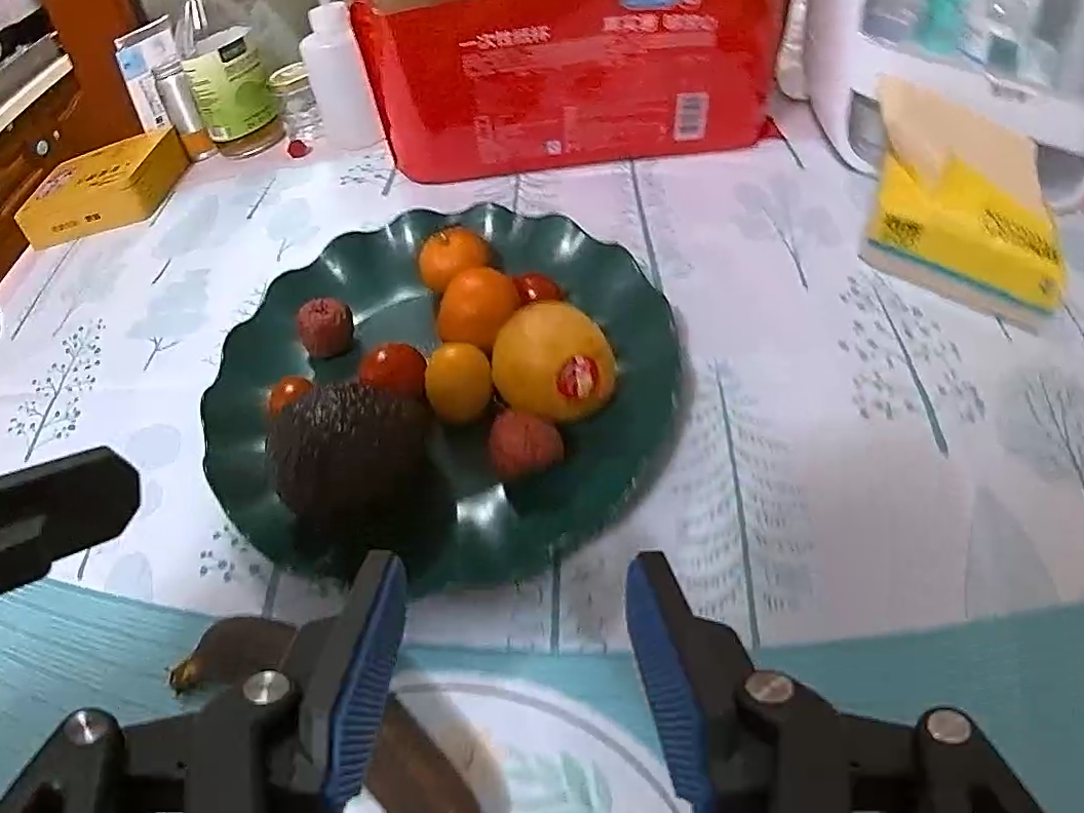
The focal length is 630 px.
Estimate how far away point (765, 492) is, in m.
0.263
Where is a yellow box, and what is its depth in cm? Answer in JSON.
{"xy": [115, 186], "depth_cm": 45.9}
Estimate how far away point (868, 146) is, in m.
0.378
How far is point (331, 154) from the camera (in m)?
0.500
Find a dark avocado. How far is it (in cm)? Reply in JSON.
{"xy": [344, 450], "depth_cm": 23.9}
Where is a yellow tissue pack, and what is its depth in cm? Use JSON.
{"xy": [960, 218], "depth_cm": 28.5}
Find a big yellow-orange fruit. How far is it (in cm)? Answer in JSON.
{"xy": [554, 361], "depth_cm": 26.1}
